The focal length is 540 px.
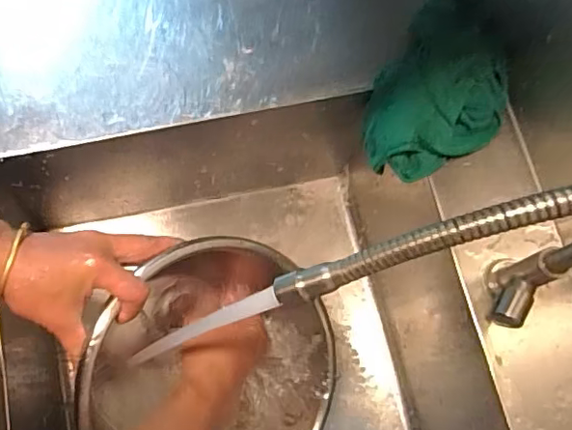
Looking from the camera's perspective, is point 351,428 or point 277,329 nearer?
point 277,329

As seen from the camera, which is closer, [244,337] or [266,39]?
[244,337]

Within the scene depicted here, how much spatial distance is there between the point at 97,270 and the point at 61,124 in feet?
0.677

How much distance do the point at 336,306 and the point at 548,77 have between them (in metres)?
0.337

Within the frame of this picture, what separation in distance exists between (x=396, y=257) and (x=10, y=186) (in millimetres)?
436

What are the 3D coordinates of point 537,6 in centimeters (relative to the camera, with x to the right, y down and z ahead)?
(23.8, -20.1, 62.3)

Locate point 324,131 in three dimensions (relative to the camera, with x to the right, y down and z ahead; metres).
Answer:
(0.038, -0.093, 0.664)

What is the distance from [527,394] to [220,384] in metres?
0.274

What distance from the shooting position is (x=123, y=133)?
54.2cm

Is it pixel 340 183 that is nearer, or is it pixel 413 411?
pixel 413 411

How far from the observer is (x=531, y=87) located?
644mm

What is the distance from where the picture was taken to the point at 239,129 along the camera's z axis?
1.944 ft

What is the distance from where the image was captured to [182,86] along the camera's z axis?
57.4cm

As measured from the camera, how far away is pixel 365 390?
2.319 ft

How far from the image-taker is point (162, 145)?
1.865 feet

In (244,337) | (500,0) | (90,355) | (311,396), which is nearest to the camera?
(90,355)

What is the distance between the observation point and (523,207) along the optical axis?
29.1cm

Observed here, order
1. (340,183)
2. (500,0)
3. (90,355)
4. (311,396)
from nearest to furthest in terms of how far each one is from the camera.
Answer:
(90,355), (311,396), (500,0), (340,183)

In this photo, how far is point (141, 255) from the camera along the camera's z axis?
0.442 metres

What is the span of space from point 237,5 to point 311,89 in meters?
0.124

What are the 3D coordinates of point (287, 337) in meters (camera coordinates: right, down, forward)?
(0.000, 0.130, 0.571)

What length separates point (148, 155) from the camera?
0.576 m

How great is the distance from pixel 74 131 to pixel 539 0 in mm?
479
